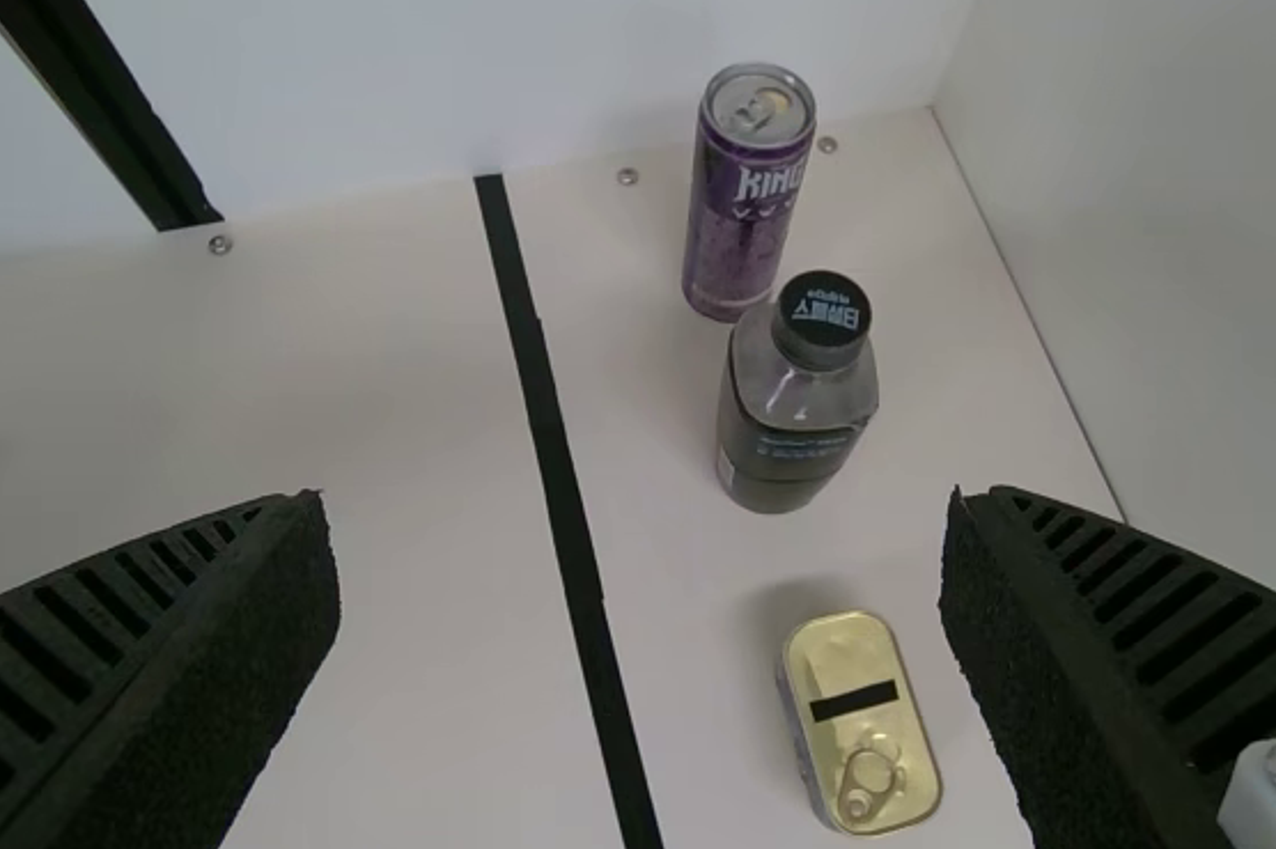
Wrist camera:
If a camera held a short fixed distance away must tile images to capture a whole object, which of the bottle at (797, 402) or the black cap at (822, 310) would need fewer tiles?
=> the black cap
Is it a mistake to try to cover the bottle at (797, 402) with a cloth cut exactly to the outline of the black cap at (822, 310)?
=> yes
